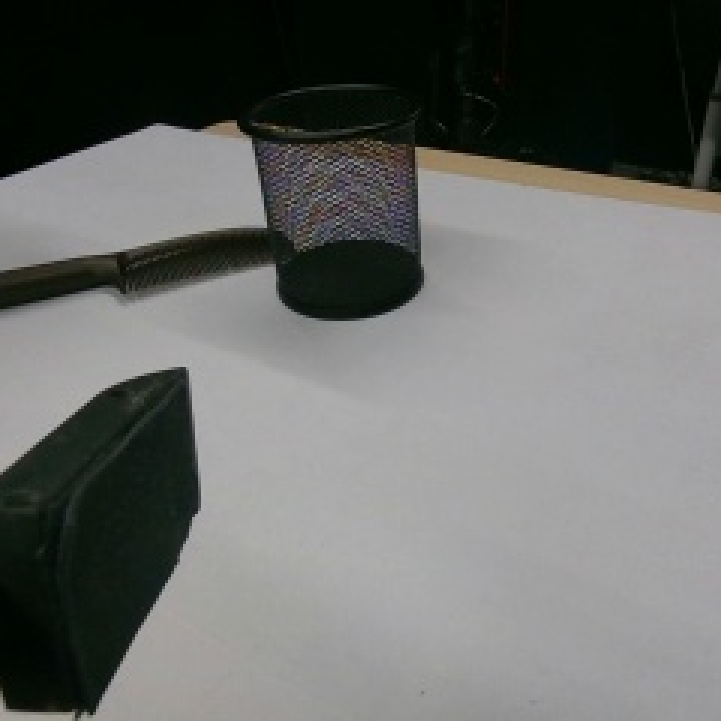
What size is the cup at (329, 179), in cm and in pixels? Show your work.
Physical span ≈ 12.4 cm
Edge pixels: (326, 88), (334, 317)
Span in pixels = √((334 − 326)² + (317 − 88)²) = 229 px
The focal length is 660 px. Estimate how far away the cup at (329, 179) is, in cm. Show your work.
Depth = focal length × physical span / span in pixels = 660 × 12.4 / 229 = 35.7 cm
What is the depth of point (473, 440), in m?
0.265
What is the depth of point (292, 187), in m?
0.305
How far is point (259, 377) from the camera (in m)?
0.308
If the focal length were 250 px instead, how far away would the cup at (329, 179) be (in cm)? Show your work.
Depth = focal length × physical span / span in pixels = 250 × 12.4 / 229 = 13.5 cm
